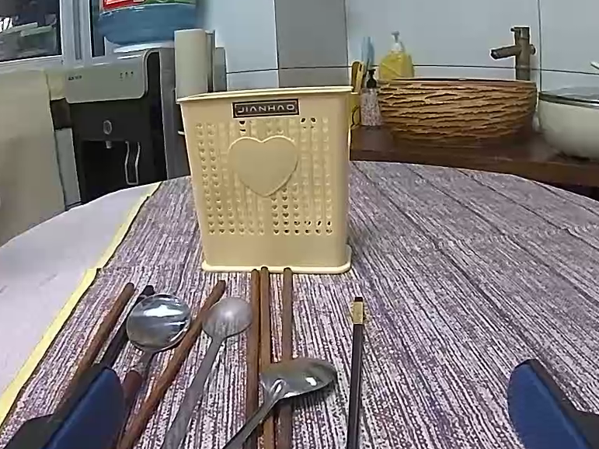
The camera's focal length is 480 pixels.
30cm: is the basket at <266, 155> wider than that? no
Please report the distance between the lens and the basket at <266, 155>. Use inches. 14.9in
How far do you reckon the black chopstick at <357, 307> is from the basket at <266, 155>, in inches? 5.5in
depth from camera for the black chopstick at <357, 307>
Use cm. 33.9cm
